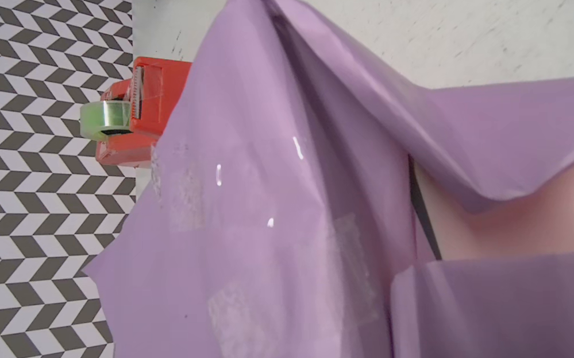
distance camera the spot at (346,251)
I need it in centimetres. Depth: 7.7 centimetres.
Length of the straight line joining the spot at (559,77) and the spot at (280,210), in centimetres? Somewhere around 8.8 centimetres.
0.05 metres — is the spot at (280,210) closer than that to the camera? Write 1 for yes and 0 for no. 0
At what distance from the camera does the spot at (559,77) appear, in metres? Somewhere near 0.101 metres.
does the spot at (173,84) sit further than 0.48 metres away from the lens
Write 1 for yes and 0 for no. 0
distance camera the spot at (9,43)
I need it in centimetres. I'd say 55.9 centimetres.
